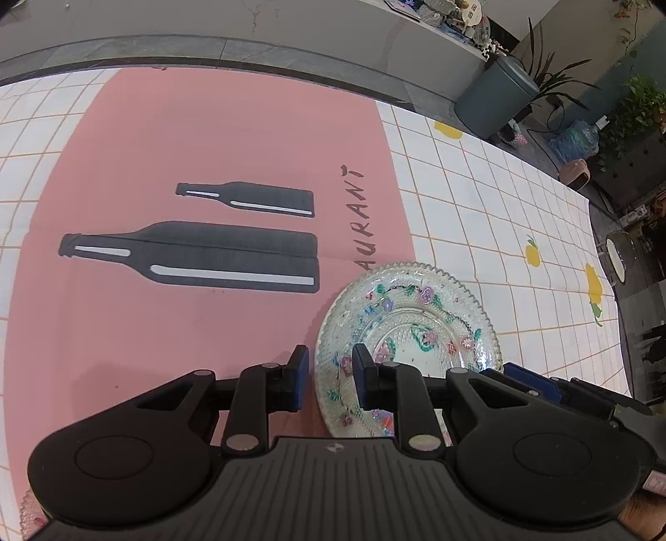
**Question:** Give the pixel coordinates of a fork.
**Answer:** not in view

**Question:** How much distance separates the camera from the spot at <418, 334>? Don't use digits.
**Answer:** twenty-one centimetres

